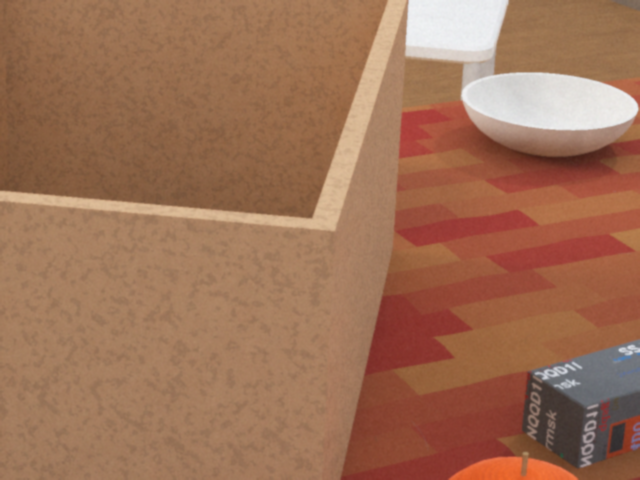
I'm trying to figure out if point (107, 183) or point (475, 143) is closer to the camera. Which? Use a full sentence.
In the comparison between point (107, 183) and point (475, 143), the closer to the camera is point (107, 183).
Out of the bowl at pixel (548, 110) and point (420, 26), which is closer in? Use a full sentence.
When the bowl at pixel (548, 110) and point (420, 26) are compared by distance to the camera, the closer is the bowl at pixel (548, 110).
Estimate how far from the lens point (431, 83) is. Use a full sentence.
The camera depth at point (431, 83) is 4.10 metres.
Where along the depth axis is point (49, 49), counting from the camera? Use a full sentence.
As far as I can tell, point (49, 49) is 1.09 metres from the camera.
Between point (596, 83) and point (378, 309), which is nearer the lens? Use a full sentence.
Of the two, point (378, 309) and point (596, 83), the one nearest the camera is point (378, 309).
